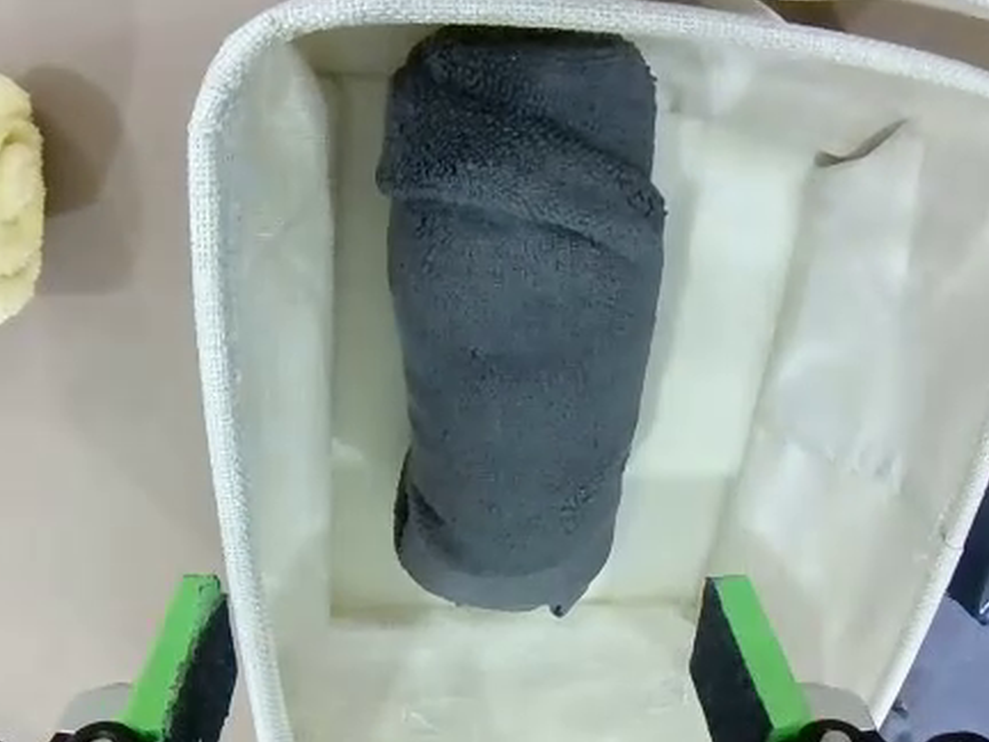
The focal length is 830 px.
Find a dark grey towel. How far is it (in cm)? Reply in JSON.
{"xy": [518, 312], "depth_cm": 23.0}
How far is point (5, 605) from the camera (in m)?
0.361
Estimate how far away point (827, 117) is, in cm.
26.4
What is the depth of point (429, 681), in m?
0.348
